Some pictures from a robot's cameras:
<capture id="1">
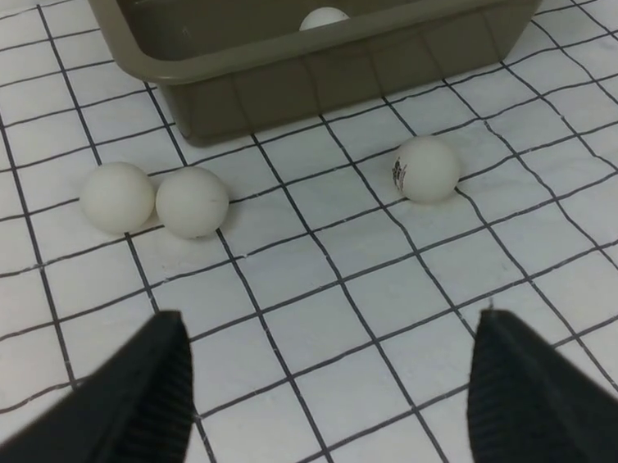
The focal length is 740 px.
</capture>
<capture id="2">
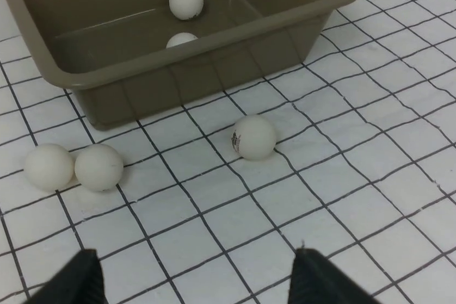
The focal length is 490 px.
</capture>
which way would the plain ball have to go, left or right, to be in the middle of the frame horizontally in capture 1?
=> right
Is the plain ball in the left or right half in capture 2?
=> left
